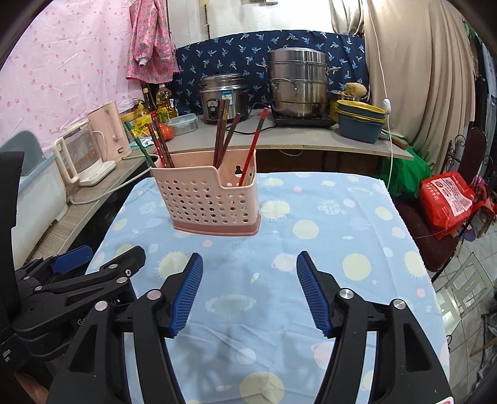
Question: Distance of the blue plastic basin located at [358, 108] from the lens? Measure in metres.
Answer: about 0.567 m

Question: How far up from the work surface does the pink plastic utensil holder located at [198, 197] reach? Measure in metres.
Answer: about 0.142 m

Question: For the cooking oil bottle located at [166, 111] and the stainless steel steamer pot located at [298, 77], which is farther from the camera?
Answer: the cooking oil bottle

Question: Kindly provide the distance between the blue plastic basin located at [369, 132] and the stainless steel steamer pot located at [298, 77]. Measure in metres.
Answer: about 0.363 m

